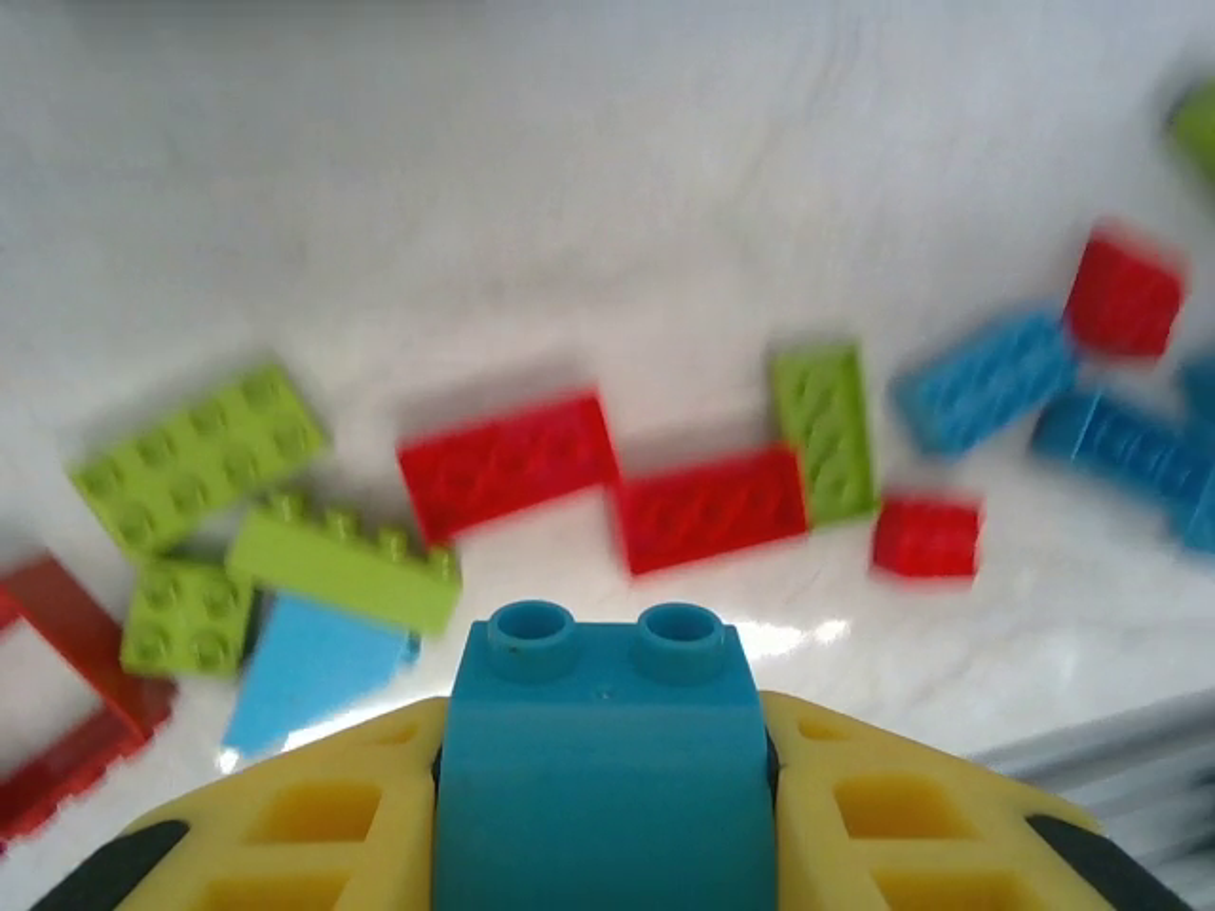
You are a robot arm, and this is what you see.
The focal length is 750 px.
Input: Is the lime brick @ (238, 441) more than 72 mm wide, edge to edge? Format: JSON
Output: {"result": false}
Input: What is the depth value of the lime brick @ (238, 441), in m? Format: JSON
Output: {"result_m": 0.212}
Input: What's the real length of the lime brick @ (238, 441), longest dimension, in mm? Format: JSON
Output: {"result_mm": 64}
